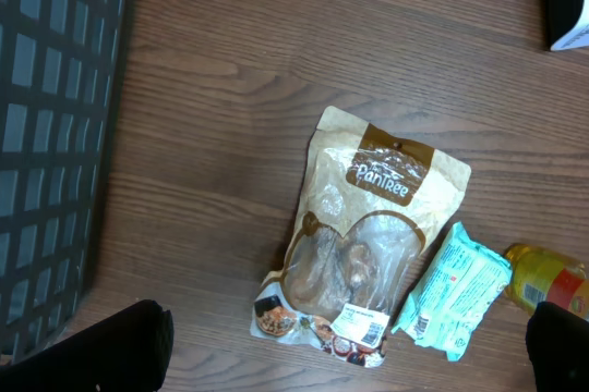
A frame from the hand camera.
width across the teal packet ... 71 millimeters.
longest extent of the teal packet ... 115 millimeters.
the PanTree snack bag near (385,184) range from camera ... 332 millimeters.
